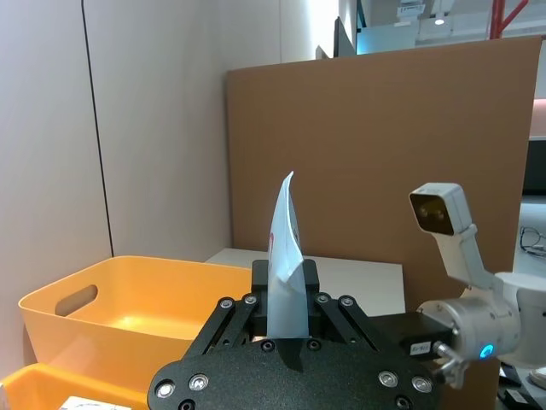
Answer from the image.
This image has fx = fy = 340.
### If I'm looking through this camera, how far away is pixel (355,389) (cm)? Leave out the unit.
10.4

### If I'm looking through this camera, how far away is pixel (313,290) (cm)? Leave out the unit.
16.4

### If I'm looking through this camera, how far away is pixel (415,314) (cm)? Leave out the unit.
31.8

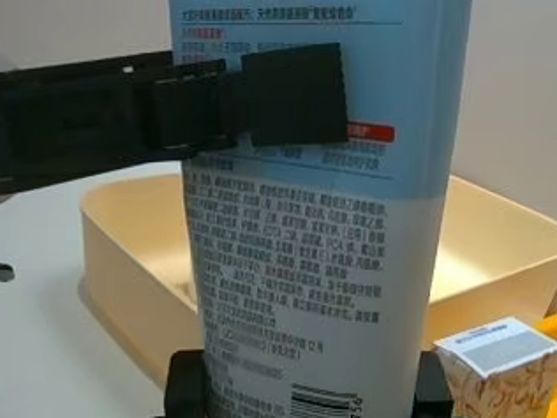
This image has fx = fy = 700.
### If I'm looking through this camera, how far away is pixel (219,18) (cm)? Leave out the unit.
14.5

### If I'm looking through this camera, how far away is pixel (309,387) (cm)? Leave out the unit.
14.7

### If I'm looking through this camera, how far away is pixel (406,29) (cm)? Leave out the unit.
12.4

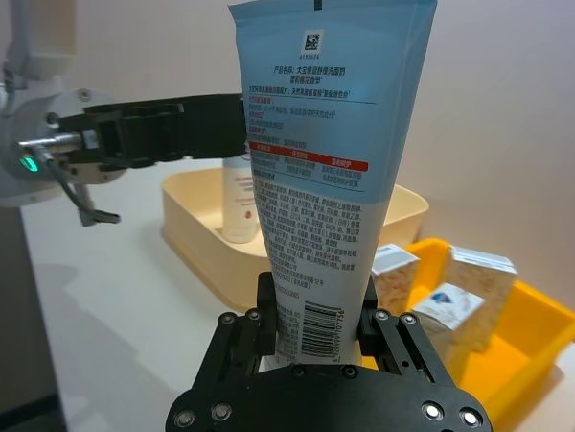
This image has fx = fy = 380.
### If I'm looking through this camera, how far away is pixel (564,338) (cm)? Leave out the unit.
32.9

### If I'm looking through this camera, how far away is pixel (503,204) (cm)? Leave out the unit.
48.4

### If I'm looking through this camera, how far away is pixel (449,348) (cm)? Leave out the unit.
27.5

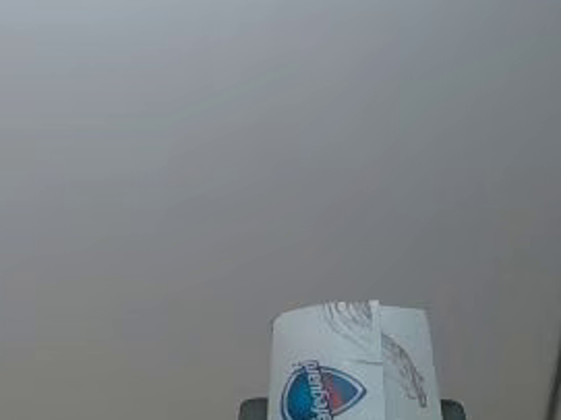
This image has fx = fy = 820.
### If I'm looking through this camera, how far away is pixel (127,216) (cm)? Leave out the unit.
46.8

### If I'm looking through this camera, how far away is pixel (381,98) (cm)? Leave out the unit.
46.1

### If I'm looking through this camera, how far away is pixel (94,17) (cm)? Leave out the unit.
48.6

